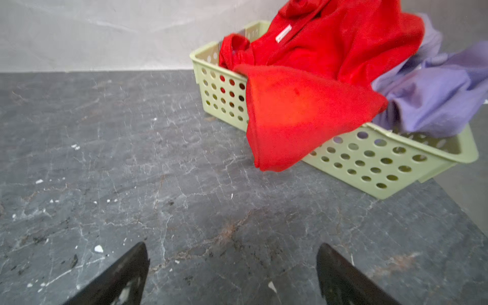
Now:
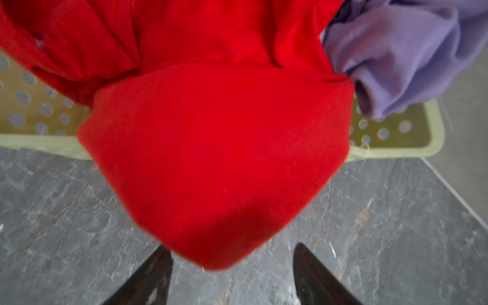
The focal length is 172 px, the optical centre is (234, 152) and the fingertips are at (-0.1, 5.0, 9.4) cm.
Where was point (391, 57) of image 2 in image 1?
[414, 86]
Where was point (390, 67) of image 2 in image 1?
[414, 91]
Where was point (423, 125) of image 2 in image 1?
[455, 143]
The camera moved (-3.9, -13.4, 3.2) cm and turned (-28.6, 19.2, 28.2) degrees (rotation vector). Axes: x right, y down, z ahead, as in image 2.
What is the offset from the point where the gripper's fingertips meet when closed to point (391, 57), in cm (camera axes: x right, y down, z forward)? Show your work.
Same point in image 1: (414, 86)
Lens distortion: small
Corrected for the turn = (414, 86) rotated by (28.6, -19.2, -28.2) degrees = (299, -103)
Parallax in y = -103 − 57 = -160 px
Pixels from centre = -103 − 152 = -255 px
Depth = (focal length × move down − pixels from centre × move ahead) ÷ parallax = (172 × (-13.4) − (-255) × 3.2) ÷ (-160) = (-2304.8 − (-816)) ÷ (-160) = -1488.8 ÷ (-160) = 9.3 cm
Right of the camera ≈ 8.5 cm
Down from the camera ≈ -4.8 cm
From the fingertips = (right, down, depth) − fingertips = (8.5, -4.8, 9.3) − (-0.1, 5.0, 9.4) = (8.6, -9.8, -0.1) cm
If I closed now, would that point be between the fingertips? no
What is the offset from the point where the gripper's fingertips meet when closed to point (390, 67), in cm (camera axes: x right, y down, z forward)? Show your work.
Same point in image 1: (414, 91)
Lens distortion: small
Corrected for the turn = (414, 91) rotated by (28.6, -19.2, -28.2) degrees = (300, -94)
Parallax in y = -94 − 67 = -161 px
Pixels from centre = -94 − 152 = -246 px
Depth = (focal length × move down − pixels from centre × move ahead) ÷ parallax = (172 × (-13.4) − (-246) × 3.2) ÷ (-161) = (-2304.8 − (-787.2)) ÷ (-161) = -1517.6 ÷ (-161) = 9.4 cm
Right of the camera ≈ 8.5 cm
Down from the camera ≈ -4.4 cm
From the fingertips = (right, down, depth) − fingertips = (8.5, -4.4, 9.4) − (-0.1, 5.0, 9.4) = (8.6, -9.4, 0.0) cm
If I closed now, would that point be between the fingertips? no
